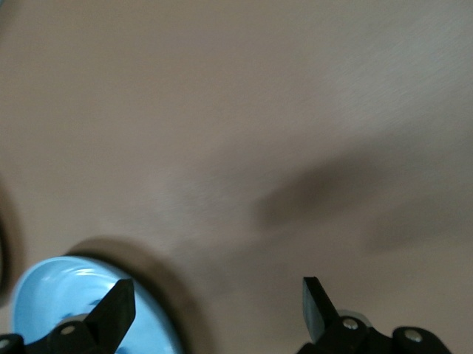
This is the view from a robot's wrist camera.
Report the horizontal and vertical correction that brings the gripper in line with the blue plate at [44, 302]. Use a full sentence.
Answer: In the wrist camera view, aligning the jaws with the blue plate at [44, 302] takes a move of 0.174 m to the left and 0.072 m down.
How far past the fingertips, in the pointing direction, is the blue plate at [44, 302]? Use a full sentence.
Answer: To be level with the blue plate at [44, 302], the gripper must still advance 0.102 m.
